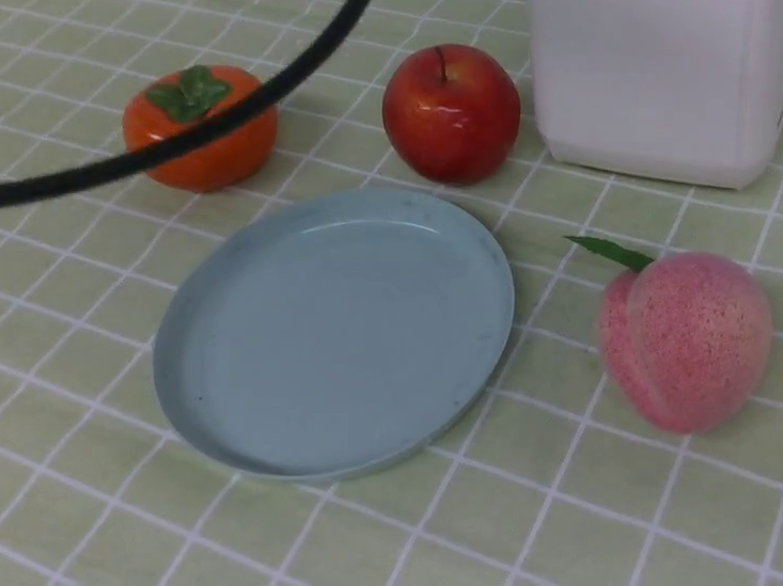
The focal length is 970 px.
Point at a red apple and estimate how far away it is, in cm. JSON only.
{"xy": [452, 98], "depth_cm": 53.7}
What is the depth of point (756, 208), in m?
0.538
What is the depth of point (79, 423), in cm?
50.1
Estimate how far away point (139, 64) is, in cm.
72.5
